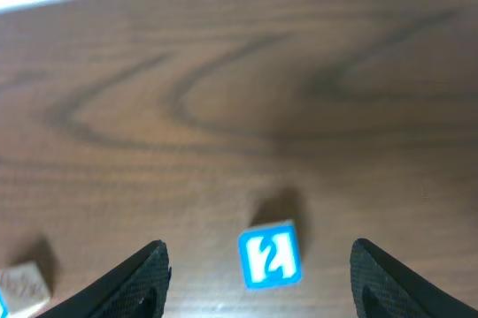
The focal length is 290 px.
[request] If the block seen at (11, 290) were turned to face toward the blue-faced cube seen at (269, 252), which way would it face in the image, right or left?
[reply] right
[request] To tow the block seen at (11, 290) closer to the centre of the photo, which side of it should the rope be tied to, right or left?
[reply] right
